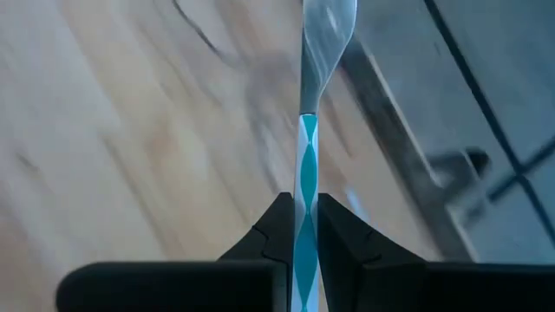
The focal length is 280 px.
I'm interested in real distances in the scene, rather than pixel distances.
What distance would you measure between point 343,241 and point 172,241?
207 millimetres

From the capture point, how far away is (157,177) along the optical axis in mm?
240

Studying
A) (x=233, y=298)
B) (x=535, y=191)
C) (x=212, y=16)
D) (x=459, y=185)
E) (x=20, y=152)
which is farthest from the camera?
(x=535, y=191)

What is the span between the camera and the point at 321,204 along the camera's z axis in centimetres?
9.0

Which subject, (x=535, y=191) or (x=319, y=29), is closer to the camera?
(x=319, y=29)

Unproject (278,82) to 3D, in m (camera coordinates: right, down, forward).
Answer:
(0.001, -0.076, 0.286)

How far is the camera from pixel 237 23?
0.281 m

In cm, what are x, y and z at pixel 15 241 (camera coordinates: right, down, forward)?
(-19.1, 6.1, 20.4)

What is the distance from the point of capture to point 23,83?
8.58 inches

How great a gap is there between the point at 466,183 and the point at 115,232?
387 mm

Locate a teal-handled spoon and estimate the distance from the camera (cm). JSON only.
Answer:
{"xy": [307, 157], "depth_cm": 9.2}

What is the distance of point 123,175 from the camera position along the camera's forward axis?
23.2 centimetres

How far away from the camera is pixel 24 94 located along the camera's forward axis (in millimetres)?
217

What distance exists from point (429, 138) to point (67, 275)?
38.2 cm

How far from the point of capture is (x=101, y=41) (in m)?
0.240

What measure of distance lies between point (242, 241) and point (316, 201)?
0.034m

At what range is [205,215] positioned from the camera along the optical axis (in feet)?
0.814

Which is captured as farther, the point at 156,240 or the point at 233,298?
the point at 156,240
